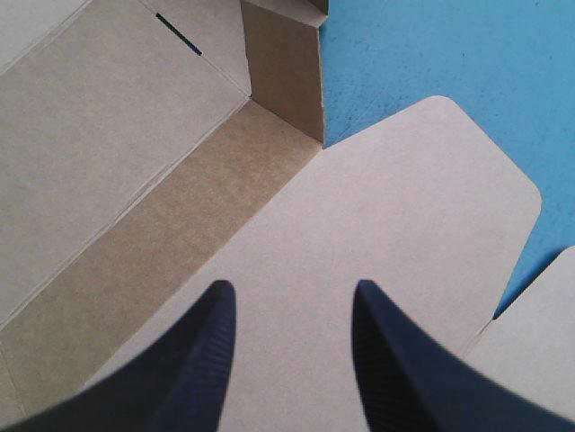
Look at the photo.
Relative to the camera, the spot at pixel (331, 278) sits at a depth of 35 cm.
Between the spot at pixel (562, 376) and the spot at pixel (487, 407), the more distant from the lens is the spot at pixel (562, 376).
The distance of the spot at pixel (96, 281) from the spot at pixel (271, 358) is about 15 cm.
